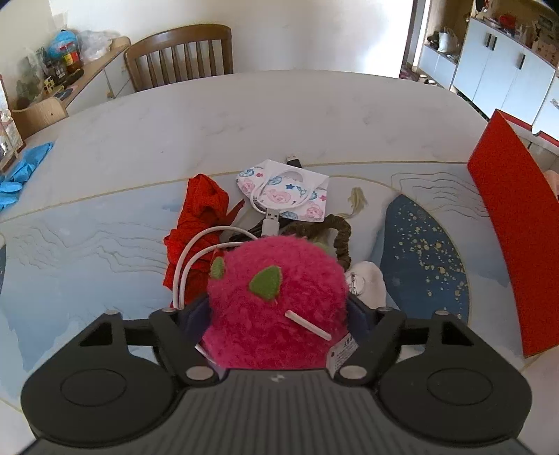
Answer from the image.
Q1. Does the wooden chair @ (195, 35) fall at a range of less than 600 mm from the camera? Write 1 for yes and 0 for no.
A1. 0

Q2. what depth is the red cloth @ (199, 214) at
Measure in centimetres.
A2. 21.1 cm

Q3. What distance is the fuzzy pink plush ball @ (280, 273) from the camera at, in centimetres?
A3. 12.6 cm

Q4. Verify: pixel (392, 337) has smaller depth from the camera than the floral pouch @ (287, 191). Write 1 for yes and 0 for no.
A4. 1

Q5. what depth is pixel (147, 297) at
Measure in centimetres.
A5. 21.3 cm

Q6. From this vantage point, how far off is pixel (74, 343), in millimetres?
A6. 62 mm

